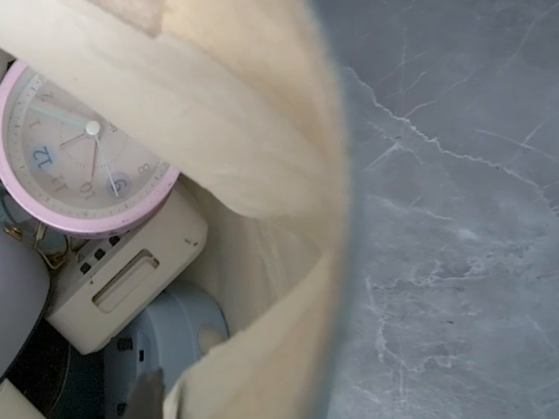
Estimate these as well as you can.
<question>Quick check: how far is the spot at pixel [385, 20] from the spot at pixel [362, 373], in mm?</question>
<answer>I'd say 200 mm.</answer>
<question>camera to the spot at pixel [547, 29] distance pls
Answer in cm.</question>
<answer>That's 30.7 cm.</answer>
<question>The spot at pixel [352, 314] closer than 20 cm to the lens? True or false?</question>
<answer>False</answer>
